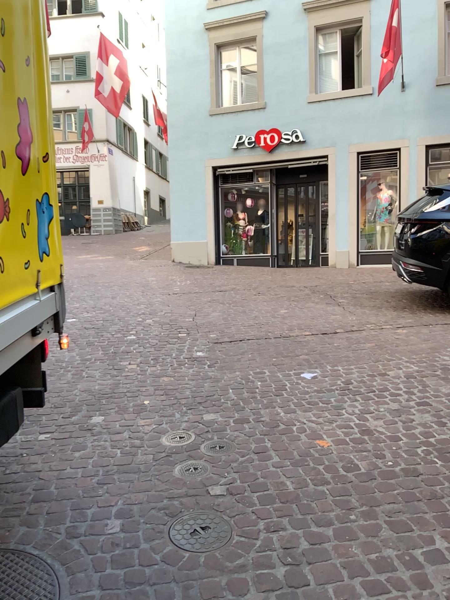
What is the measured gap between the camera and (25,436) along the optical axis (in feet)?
10.1

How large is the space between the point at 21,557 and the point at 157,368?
2.48 metres

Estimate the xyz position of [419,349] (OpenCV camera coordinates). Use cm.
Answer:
(181, 48, 469)

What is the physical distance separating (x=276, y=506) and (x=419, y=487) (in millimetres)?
732

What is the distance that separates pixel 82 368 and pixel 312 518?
109 inches

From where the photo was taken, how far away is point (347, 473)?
2.60 meters

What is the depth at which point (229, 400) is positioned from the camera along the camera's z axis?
3.67m

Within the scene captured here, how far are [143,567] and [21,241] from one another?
1408 mm

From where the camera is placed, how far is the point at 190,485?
8.30ft

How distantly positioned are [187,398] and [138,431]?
2.08ft

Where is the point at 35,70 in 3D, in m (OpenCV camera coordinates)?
(-0.88, -1.05, 2.32)

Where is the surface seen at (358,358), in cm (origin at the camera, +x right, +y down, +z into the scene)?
(120, 54, 453)

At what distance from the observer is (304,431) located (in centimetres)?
311

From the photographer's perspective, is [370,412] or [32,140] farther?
[370,412]

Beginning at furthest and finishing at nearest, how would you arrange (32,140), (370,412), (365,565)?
1. (370,412)
2. (32,140)
3. (365,565)

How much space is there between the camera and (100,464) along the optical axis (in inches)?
108

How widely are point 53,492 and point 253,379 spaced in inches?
77.7

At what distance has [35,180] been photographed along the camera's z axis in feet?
7.50

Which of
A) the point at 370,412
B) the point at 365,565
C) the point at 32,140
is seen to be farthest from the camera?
the point at 370,412

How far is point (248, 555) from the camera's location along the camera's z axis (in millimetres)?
2006

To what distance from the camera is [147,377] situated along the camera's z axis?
4199 millimetres

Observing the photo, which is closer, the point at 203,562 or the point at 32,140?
the point at 203,562
